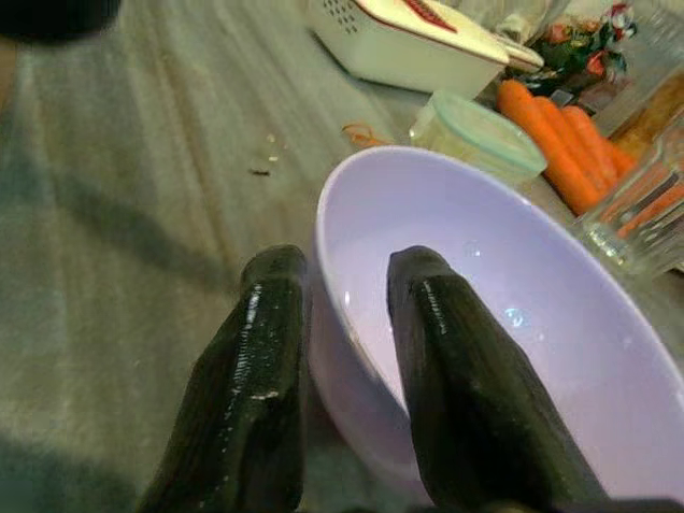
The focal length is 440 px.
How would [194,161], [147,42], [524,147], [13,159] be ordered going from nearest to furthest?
1. [13,159]
2. [194,161]
3. [147,42]
4. [524,147]

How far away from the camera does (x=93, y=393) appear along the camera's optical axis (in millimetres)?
111

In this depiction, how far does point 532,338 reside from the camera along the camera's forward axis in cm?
18.5

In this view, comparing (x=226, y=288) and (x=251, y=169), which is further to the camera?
(x=251, y=169)

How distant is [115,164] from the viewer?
0.539 ft

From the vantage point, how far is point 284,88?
0.27 m

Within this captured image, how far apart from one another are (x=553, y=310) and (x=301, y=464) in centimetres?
15.3

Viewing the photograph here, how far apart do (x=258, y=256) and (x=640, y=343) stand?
0.15 m

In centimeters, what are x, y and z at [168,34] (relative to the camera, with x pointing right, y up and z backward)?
(-9.8, 12.6, -24.5)

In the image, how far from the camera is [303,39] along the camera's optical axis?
1.083 ft

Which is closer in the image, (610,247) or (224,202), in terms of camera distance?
(224,202)

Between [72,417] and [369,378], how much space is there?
73mm

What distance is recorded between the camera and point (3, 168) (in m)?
0.14

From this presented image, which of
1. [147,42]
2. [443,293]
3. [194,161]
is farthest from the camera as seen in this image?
[147,42]

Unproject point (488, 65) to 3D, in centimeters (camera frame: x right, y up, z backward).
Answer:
(13.9, 18.1, -41.0)

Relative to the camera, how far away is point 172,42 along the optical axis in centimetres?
24.1

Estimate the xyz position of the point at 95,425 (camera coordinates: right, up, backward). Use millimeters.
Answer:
(-61, -41, -107)

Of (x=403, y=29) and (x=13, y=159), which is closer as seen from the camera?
(x=13, y=159)

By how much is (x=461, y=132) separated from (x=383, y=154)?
143mm

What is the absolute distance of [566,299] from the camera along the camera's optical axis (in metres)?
0.18

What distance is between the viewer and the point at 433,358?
0.216 ft

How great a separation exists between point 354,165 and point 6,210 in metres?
0.11

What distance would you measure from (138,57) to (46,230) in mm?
123
